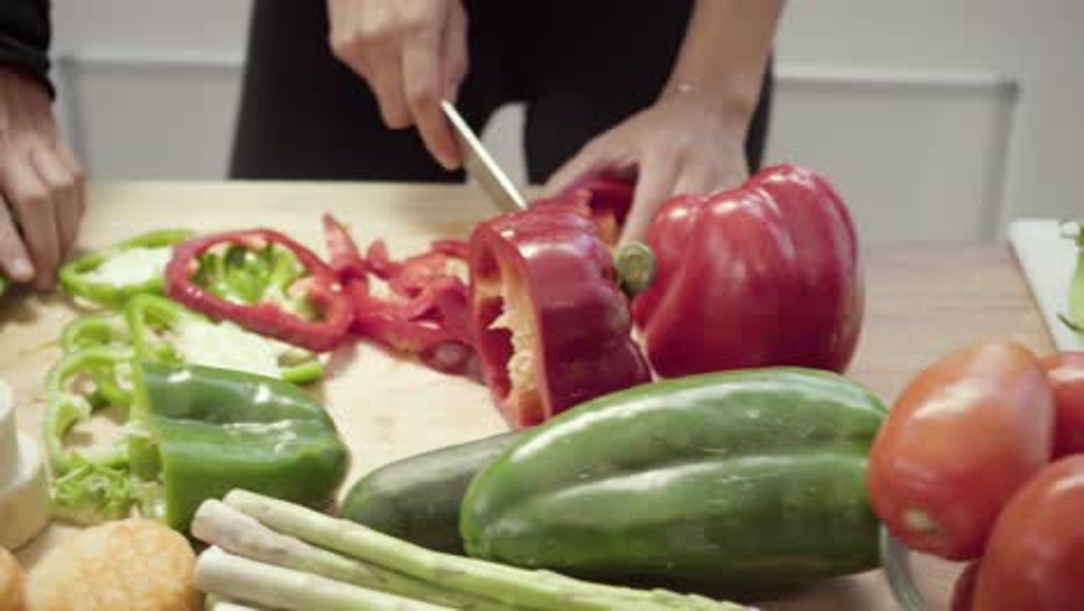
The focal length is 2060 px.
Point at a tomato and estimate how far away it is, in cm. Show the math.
Pixel: (962, 447)
Edges: (902, 540), (1022, 348)
Apparent size = sqrt((1022 - 902)^2 + (540 - 348)^2) = 226 px
Real size: about 7.4 cm
Distance from the camera = focal length * real size / apparent size = 2060 * 7.4 / 226 = 67.5 cm
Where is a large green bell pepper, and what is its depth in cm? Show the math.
Pixel: (689, 484)
Edges: (462, 508), (865, 466)
Apparent size = sqrt((865 - 462)^2 + (508 - 466)^2) = 405 px
Real size: about 14.4 cm
Distance from the camera = focal length * real size / apparent size = 2060 * 14.4 / 405 = 73.2 cm
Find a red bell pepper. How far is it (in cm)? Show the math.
Pixel: (753, 278)
Edges: (638, 322), (855, 237)
Apparent size = sqrt((855 - 638)^2 + (322 - 237)^2) = 233 px
Real size: about 9.8 cm
Distance from the camera = focal length * real size / apparent size = 2060 * 9.8 / 233 = 86.6 cm
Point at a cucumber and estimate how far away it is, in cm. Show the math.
Pixel: (422, 494)
Edges: (355, 521), (517, 438)
Apparent size = sqrt((517 - 355)^2 + (521 - 438)^2) = 182 px
Real size: about 6.7 cm
Distance from the camera = focal length * real size / apparent size = 2060 * 6.7 / 182 = 75.8 cm
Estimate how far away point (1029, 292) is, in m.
0.999
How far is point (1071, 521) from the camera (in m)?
0.645
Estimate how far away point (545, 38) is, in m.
1.140
